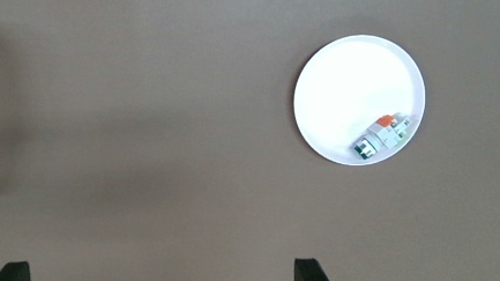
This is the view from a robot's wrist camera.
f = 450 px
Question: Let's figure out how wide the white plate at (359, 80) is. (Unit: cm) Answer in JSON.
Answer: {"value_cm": 18.1}

